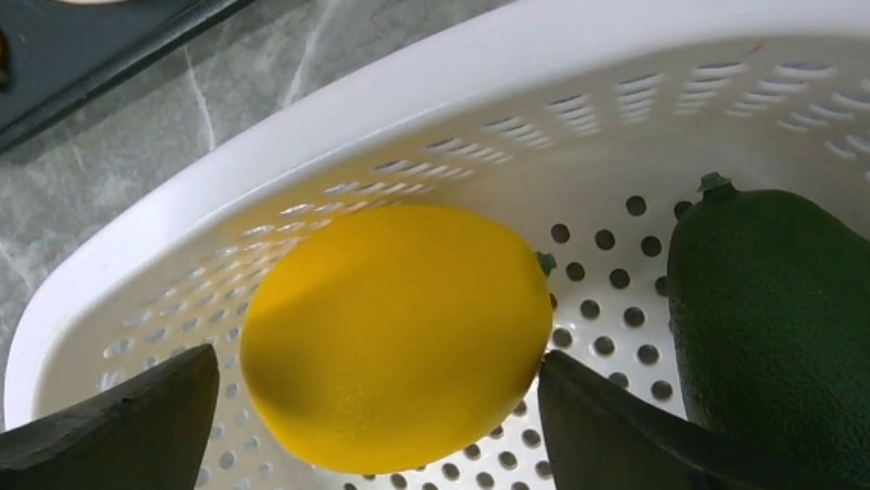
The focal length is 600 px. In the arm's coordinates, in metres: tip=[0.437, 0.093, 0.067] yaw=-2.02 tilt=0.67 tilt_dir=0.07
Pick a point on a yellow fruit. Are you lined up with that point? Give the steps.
Yellow fruit: pixel (399, 330)
Going straight down, the gripper lands at: (373, 364)
Error right in the picture ≈ 0.011 m
Error up in the picture ≈ 0.015 m
Picture right, in the arm's axes = (cos(yaw), sin(yaw)) = (cos(-2.02), sin(-2.02)) = (-0.434, -0.901)
Picture up, in the arm's axes = (-sin(yaw), cos(yaw)) = (0.901, -0.434)
Move = error right × picture right + error up × picture up = 0.011 × (-0.434, -0.901) + 0.015 × (0.901, -0.434) = (0.009, -0.016) m
Target = tip + move = (0.437, 0.093) + (0.009, -0.016) = (0.446, 0.077) m
Distance to move = √(0.009² + (-0.016)²) = 0.018 m
Lined up (within 0.02 m)? 0.018 < 0.02, so yes
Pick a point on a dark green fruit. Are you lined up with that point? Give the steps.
Dark green fruit: pixel (768, 274)
Going straight down, the gripper lands at: (373, 364)
Error right in the picture ≈ 0.082 m
Error up in the picture ≈ 0.030 m
Picture right, in the arm's axes = (cos(yaw), sin(yaw)) = (cos(-2.02), sin(-2.02)) = (-0.434, -0.901)
Picture up, in the arm's axes = (-sin(yaw), cos(yaw)) = (0.901, -0.434)
Move = error right × picture right + error up × picture up = 0.082 × (-0.434, -0.901) + 0.030 × (0.901, -0.434) = (-0.009, -0.087) m
Target = tip + move = (0.437, 0.093) + (-0.009, -0.087) = (0.428, 0.006) m
Distance to move = √((-0.009)² + (-0.087)²) = 0.087 m
Lined up (within 0.02 m)? 0.087 ≥ 0.02, so no
